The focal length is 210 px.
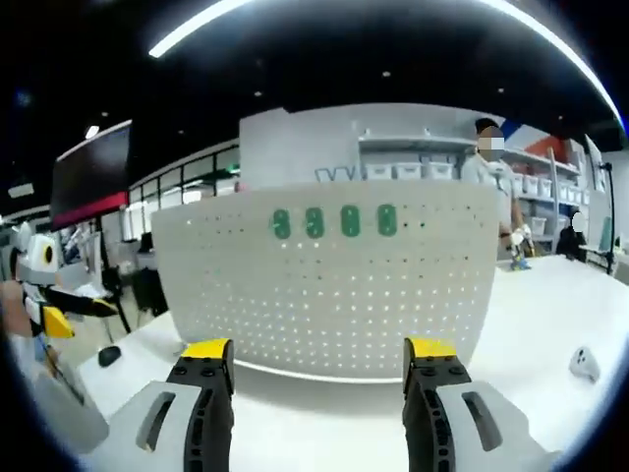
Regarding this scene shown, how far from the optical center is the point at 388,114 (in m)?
2.389

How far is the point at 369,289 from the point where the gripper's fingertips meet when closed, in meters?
0.188

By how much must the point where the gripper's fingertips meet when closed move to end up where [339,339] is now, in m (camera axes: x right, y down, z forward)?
(0.025, 0.111, 0.205)

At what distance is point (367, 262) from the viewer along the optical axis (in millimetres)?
297

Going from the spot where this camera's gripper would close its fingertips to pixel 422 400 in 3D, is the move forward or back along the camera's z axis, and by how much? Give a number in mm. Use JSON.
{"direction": "back", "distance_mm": 73}

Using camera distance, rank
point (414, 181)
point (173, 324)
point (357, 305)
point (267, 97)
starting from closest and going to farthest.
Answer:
point (414, 181) < point (357, 305) < point (173, 324) < point (267, 97)

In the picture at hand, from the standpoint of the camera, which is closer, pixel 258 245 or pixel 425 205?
pixel 425 205

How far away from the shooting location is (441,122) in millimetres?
2205

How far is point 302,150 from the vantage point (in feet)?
9.076

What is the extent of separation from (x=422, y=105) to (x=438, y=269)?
3.090 m

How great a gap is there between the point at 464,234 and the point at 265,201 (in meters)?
0.309

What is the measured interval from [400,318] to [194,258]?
1.320ft

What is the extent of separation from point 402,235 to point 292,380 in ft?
1.150

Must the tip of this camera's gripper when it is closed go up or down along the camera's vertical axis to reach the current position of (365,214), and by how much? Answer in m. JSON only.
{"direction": "up", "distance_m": 0.095}

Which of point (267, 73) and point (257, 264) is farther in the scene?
point (267, 73)

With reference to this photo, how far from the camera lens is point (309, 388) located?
1.106 feet

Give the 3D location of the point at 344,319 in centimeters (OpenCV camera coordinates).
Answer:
(4.2, 12.3, 32.3)

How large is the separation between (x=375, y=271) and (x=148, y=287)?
2733 mm

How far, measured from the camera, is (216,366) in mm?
77

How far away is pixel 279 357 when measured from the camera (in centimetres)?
37.2

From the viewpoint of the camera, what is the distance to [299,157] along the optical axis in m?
2.791

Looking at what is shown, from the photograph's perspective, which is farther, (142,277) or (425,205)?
(142,277)

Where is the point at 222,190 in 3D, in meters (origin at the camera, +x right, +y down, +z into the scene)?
(-1.866, -1.036, 3.673)

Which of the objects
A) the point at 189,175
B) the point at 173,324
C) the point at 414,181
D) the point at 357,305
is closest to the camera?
the point at 414,181

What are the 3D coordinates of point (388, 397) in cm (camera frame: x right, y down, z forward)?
(12.9, 28.3, 29.0)

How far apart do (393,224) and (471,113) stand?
11.137 ft

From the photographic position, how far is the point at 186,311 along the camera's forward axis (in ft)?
1.365
